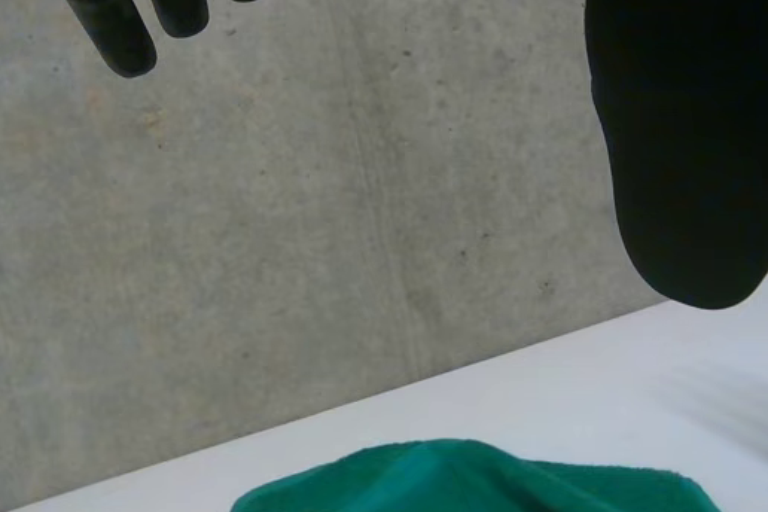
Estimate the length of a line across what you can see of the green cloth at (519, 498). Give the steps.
Actual span ≈ 39.3 cm
Edges: (241, 498), (707, 498)
Span in pixels = 707 - 241 = 466 px
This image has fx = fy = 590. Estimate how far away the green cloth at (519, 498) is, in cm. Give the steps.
Depth = focal length * actual span / span in pixels = 590 * 39.3 / 466 = 49.8 cm
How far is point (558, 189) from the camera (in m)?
0.808
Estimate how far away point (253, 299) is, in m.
0.723
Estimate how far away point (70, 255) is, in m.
0.671
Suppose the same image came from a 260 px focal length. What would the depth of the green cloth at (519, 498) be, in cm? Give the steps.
Depth = focal length * actual span / span in pixels = 260 * 39.3 / 466 = 21.9 cm
